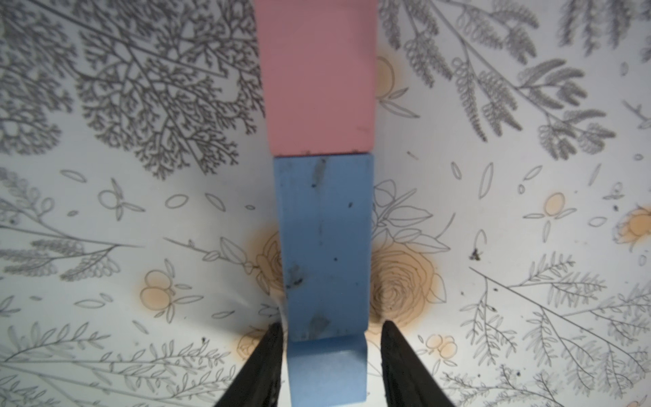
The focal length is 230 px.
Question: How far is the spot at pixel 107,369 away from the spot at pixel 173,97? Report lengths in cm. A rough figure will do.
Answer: roughly 10 centimeters

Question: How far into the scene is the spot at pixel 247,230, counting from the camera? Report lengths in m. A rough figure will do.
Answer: roughly 0.08 meters

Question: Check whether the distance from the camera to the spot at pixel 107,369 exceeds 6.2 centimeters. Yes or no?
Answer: yes

